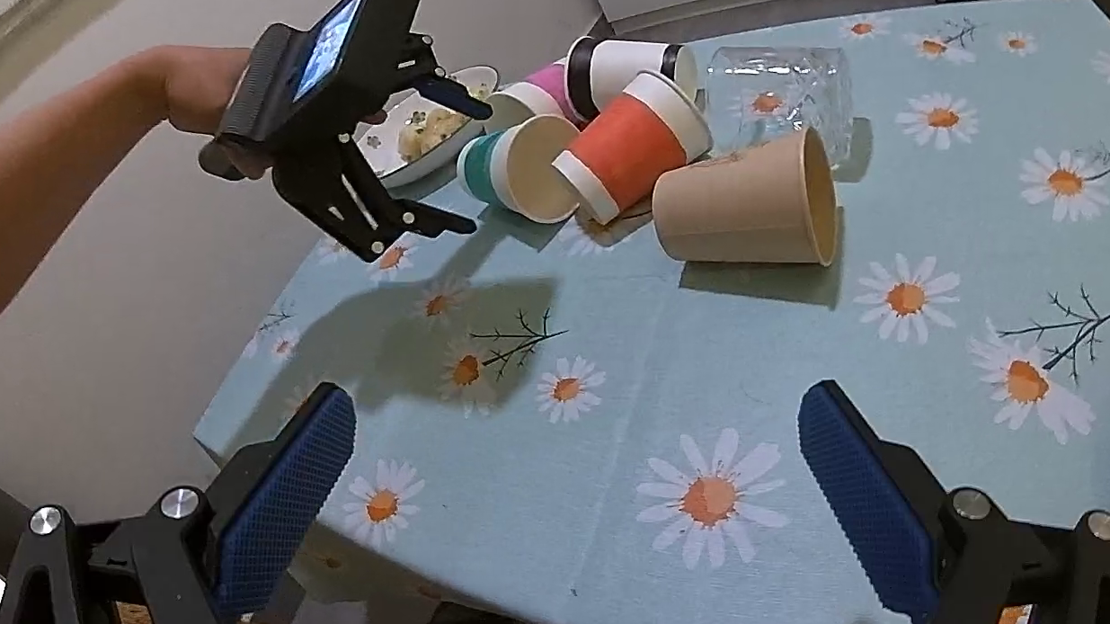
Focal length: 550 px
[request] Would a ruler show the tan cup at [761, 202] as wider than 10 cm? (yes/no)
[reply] No
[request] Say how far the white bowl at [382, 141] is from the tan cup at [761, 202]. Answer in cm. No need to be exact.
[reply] 52 cm
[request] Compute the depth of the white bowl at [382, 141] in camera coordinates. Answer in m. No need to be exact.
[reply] 0.64 m
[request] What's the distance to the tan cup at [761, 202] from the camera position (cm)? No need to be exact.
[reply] 25 cm
